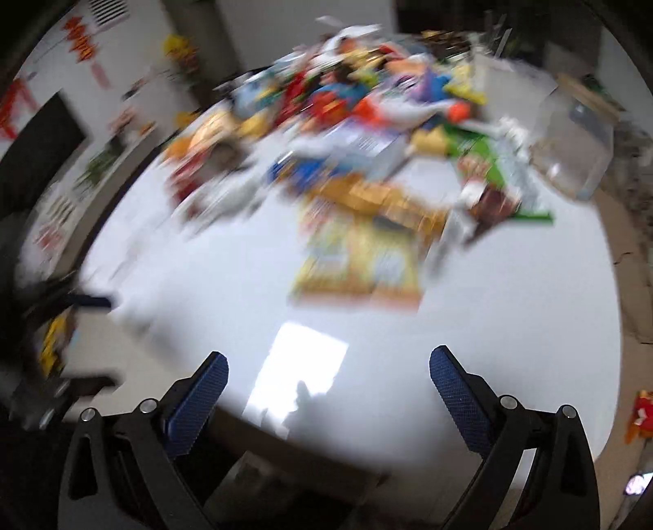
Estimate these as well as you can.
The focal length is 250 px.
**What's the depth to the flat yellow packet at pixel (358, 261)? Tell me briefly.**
I'd estimate 19.0 cm.

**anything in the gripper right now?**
No, the gripper is open and not holding anything.

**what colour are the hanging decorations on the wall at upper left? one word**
Red

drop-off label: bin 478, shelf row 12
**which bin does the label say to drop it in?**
Bin 478

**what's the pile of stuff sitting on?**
A glossy white round table

